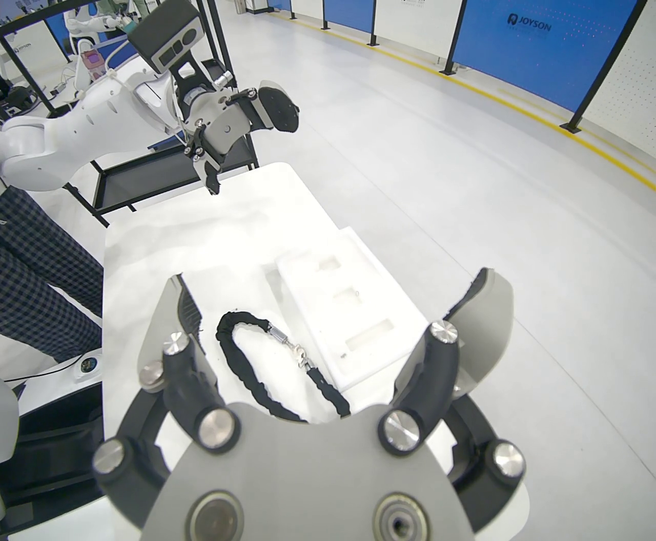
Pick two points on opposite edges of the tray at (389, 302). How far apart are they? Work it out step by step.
Physical size ≈ 30.5 cm
Edges: (298, 250), (389, 364)
Apparent size = √((389 - 298)² + (364 - 250)²) = 146 px
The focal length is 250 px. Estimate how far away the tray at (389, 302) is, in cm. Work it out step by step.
Distance = focal length · physical size / apparent size = 250 · 30.5 / 146 = 52.2 cm
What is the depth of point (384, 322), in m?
0.47
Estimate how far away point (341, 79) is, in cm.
254.7
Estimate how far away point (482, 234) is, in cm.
136.7
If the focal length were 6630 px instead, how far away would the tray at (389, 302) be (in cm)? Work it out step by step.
Distance = focal length · physical size / apparent size = 6630 · 30.5 / 146 = 1385.0 cm
